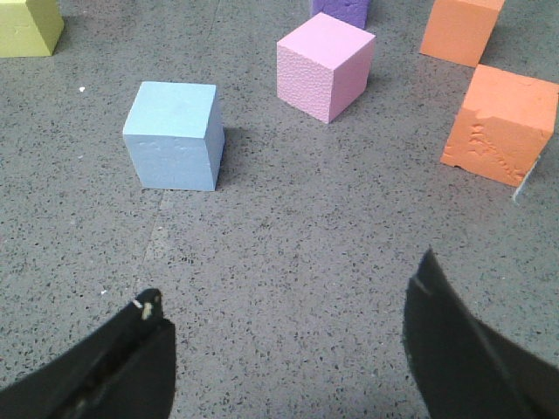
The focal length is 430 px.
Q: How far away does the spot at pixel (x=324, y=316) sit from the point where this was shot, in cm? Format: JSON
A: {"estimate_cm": 28.1}
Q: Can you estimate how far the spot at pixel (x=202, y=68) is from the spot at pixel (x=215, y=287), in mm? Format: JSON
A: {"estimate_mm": 247}
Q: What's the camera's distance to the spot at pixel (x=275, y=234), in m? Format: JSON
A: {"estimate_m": 0.320}
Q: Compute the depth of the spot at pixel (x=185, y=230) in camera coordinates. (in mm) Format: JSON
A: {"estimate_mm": 324}
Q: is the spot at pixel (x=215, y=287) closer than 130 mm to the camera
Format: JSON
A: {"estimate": false}
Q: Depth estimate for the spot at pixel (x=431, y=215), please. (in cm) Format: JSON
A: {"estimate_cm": 32.9}
